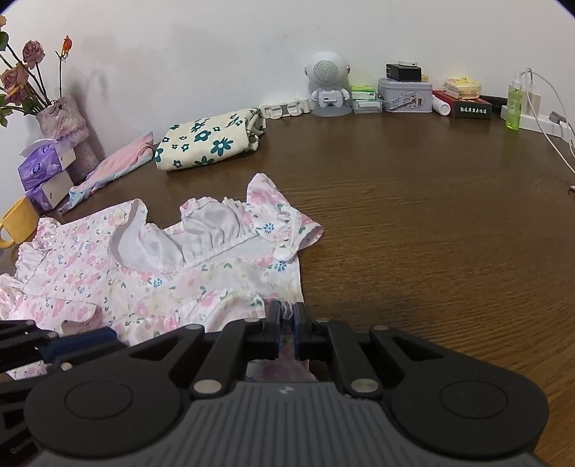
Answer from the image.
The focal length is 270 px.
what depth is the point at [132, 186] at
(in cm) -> 41.0 cm
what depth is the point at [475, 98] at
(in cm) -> 41.9 cm
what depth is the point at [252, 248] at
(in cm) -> 22.8 cm
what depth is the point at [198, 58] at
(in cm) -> 47.1 cm
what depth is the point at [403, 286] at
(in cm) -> 17.9 cm
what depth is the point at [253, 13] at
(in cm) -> 40.2 cm
